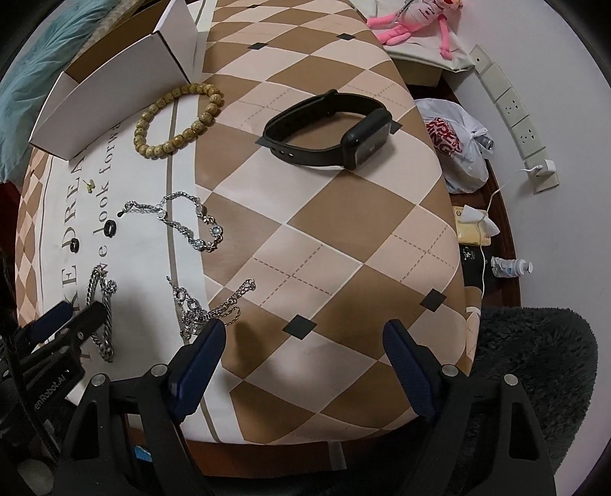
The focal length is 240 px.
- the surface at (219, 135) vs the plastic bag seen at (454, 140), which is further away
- the plastic bag seen at (454, 140)
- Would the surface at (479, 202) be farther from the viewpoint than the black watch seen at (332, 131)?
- yes
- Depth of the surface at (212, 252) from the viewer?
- roughly 13.6 cm
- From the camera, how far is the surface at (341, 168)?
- roughly 13.6 cm
